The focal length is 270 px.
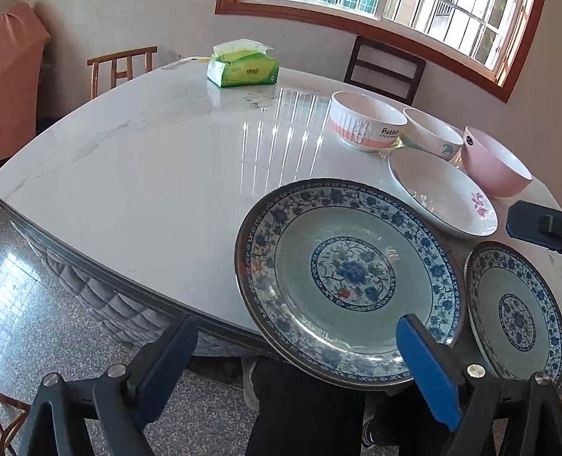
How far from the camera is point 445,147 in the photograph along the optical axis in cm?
32.7

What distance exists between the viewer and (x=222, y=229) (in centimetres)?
22.5

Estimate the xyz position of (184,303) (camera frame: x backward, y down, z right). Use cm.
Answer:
(-17.4, 5.3, -6.8)

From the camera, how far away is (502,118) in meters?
0.943

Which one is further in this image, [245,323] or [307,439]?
[307,439]

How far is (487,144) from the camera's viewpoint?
0.372 m

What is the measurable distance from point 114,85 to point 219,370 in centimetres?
144.2

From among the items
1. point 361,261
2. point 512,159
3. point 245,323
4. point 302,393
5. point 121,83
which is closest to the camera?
point 245,323

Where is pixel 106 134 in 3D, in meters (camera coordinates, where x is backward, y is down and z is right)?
(-0.316, -0.140, -0.261)

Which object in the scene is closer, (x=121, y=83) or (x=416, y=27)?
(x=416, y=27)

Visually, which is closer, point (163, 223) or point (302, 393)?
point (163, 223)

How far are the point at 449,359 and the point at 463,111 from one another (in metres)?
1.424

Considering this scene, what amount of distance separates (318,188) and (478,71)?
4.512 feet

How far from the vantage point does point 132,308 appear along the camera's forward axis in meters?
0.361

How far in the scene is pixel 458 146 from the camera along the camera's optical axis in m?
0.327

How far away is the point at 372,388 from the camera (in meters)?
0.128

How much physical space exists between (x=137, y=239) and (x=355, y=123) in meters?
0.285

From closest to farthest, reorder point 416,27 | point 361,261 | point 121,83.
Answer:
point 361,261
point 416,27
point 121,83

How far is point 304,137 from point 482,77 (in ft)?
4.022

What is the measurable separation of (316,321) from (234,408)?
0.706 metres

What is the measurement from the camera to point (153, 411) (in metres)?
0.061

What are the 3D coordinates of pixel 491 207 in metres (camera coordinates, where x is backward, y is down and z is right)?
(-0.280, -0.032, 0.289)

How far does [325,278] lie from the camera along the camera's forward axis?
7.86 inches
